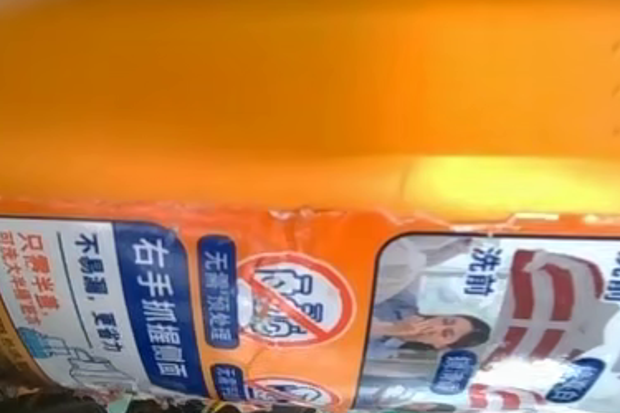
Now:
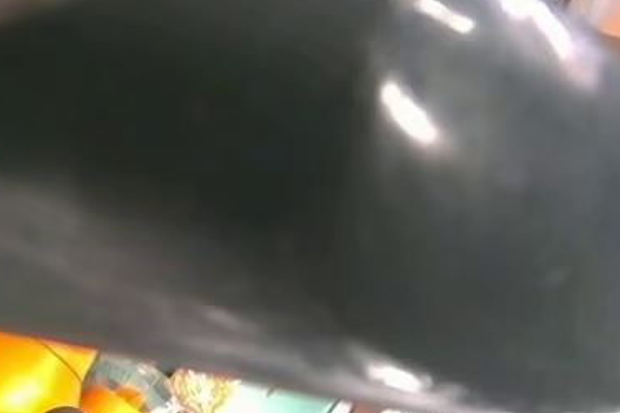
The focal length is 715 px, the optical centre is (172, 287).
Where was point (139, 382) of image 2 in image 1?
out of view
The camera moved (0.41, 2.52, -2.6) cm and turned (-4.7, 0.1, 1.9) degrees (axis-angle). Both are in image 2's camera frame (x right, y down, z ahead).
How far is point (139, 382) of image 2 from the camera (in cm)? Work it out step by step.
In image 1: out of view, so can't triangulate
Depth ≈ 46.5 cm
